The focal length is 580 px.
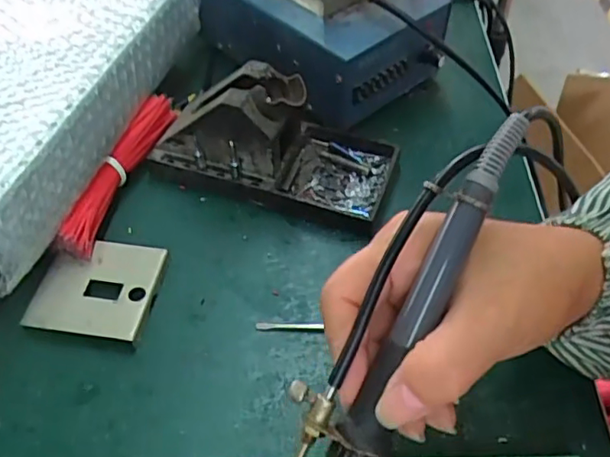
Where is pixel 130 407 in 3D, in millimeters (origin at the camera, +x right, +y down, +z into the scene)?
(-89, 92, 298)

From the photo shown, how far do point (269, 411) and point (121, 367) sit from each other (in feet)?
0.274

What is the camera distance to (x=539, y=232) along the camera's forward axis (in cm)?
24.3

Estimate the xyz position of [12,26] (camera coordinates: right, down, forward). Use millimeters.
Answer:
(-215, -149, 427)

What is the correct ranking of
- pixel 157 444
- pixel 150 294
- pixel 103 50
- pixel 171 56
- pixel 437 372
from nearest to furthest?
pixel 437 372
pixel 157 444
pixel 150 294
pixel 103 50
pixel 171 56

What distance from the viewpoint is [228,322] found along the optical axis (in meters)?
0.332

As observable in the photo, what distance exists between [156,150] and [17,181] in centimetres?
11.4

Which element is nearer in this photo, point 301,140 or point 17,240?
point 17,240

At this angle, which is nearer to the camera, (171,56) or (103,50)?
(103,50)

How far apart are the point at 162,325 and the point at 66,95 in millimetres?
150

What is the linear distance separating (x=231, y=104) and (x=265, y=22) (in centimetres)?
11.1

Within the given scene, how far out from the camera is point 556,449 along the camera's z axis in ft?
0.942

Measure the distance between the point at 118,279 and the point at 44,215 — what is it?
5.5cm

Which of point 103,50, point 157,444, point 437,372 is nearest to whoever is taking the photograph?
point 437,372

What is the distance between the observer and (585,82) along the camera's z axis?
3.353 feet

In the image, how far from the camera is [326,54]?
15.53 inches

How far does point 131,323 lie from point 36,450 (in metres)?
0.075

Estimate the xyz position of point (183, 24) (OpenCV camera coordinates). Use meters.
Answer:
(-0.094, -0.157, 0.448)

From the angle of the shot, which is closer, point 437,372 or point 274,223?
point 437,372

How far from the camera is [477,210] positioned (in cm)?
20.7

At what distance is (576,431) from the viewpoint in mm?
288

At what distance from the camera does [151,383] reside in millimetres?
307

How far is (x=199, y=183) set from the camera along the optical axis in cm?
39.7
